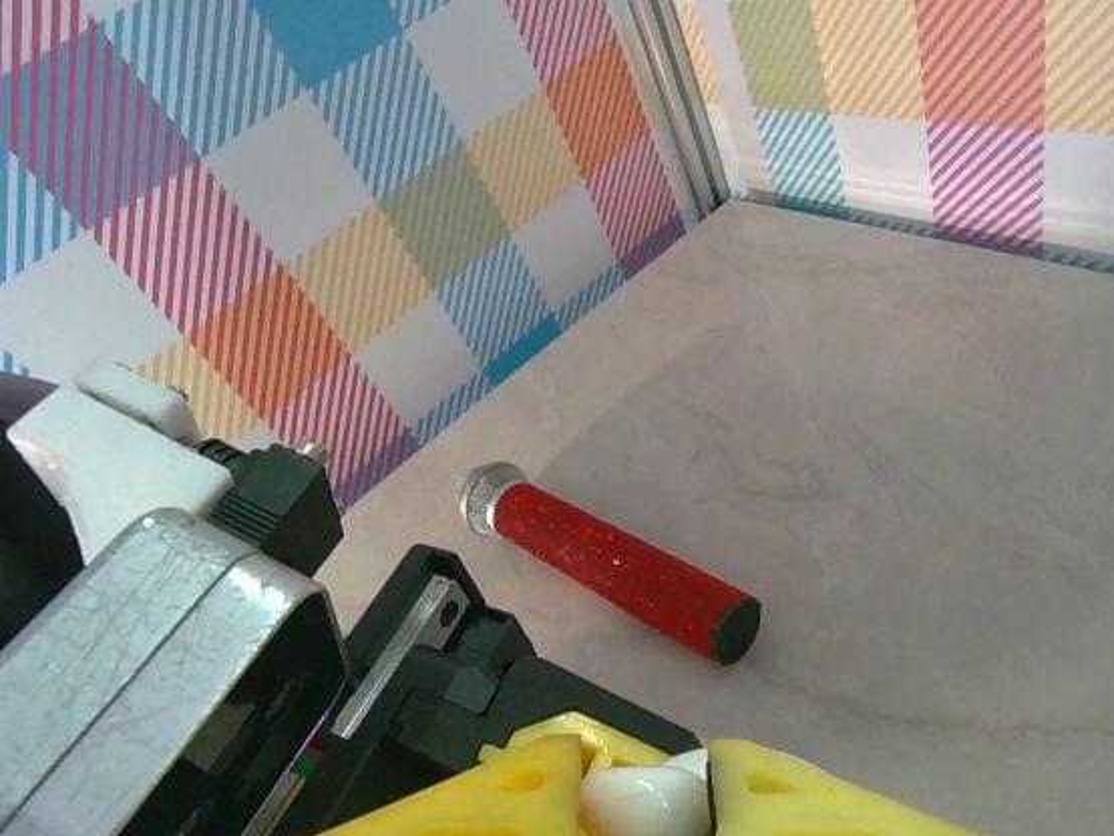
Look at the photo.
What's the camera depth reading for the red cylinder at column 614, row 579? In cm, please. Reply in plain English. -> That's 43.6 centimetres.
I'm wondering whether the red cylinder at column 614, row 579 is less wide than 2 centimetres. Answer yes or no. -> No.
